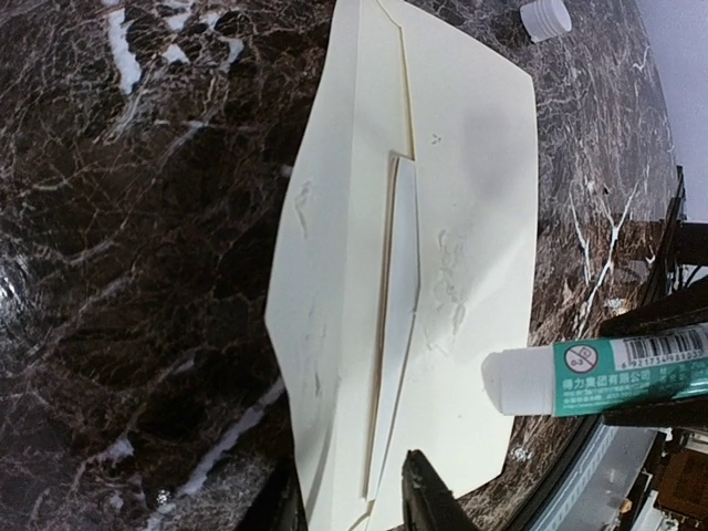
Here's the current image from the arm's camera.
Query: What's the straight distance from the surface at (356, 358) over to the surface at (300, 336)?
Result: Around 0.9 in.
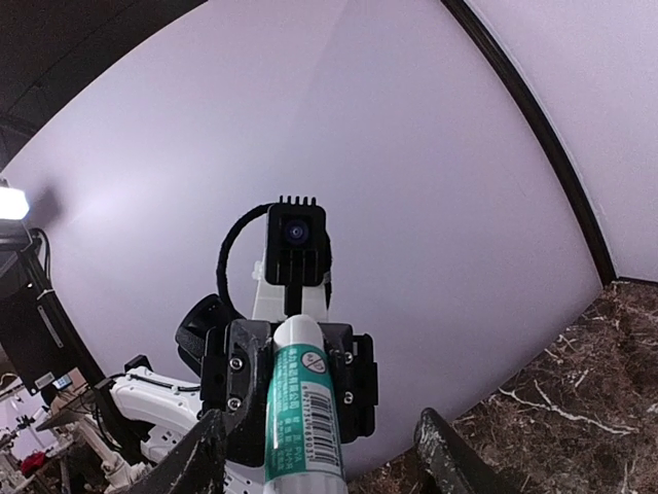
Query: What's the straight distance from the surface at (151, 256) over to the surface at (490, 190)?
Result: Around 24.6 in.
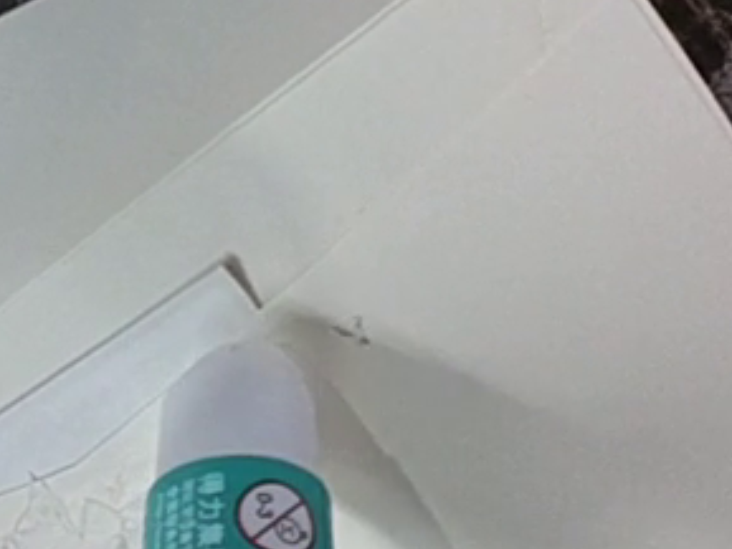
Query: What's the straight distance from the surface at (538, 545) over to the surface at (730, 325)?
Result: Around 1.6 in.
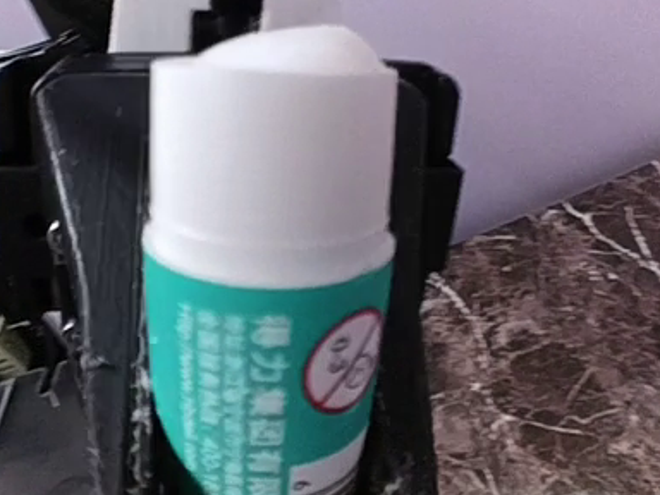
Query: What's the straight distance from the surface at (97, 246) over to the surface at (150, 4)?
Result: Around 2.6 in.
